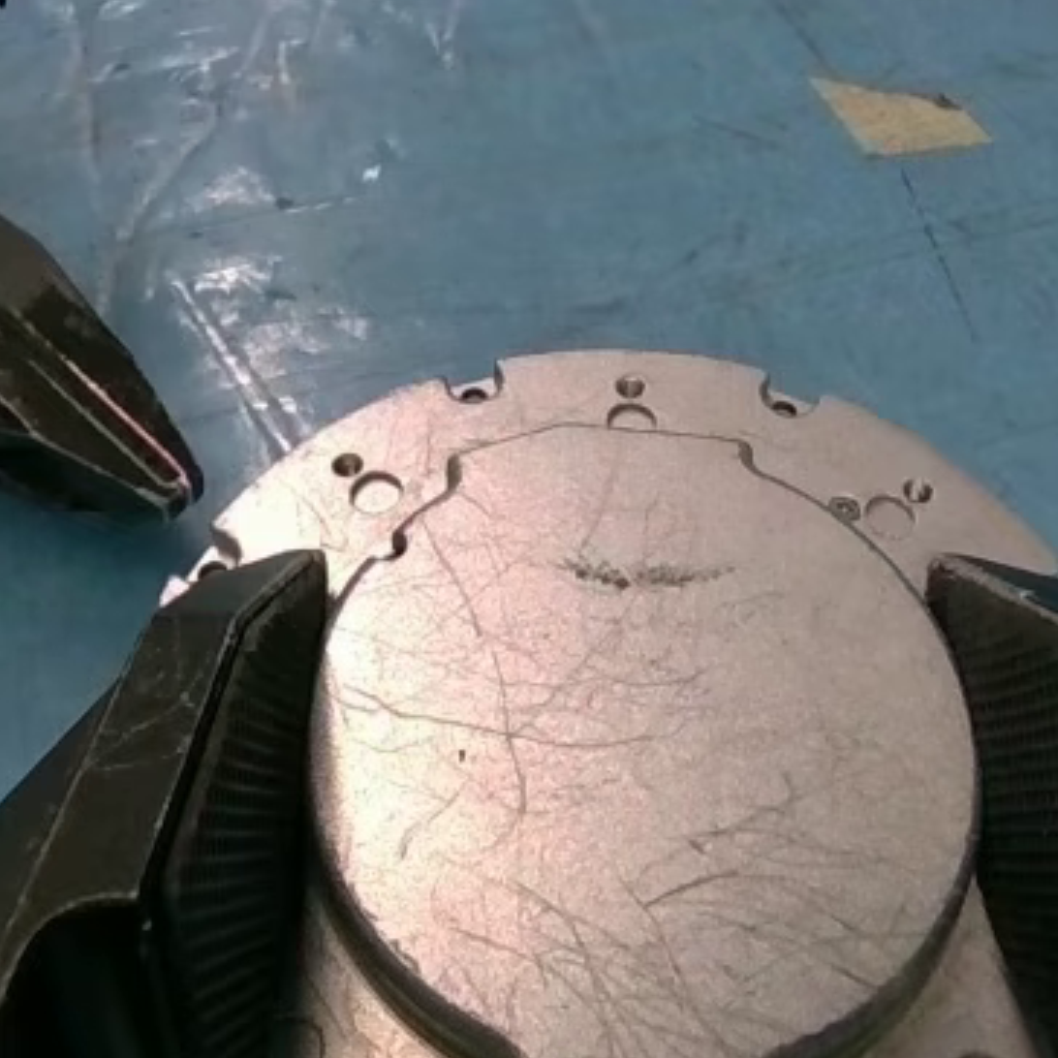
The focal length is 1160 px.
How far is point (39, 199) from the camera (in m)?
0.209
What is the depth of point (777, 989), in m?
0.075
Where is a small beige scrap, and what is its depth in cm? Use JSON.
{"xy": [899, 117], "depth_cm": 21.3}
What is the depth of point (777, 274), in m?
0.190
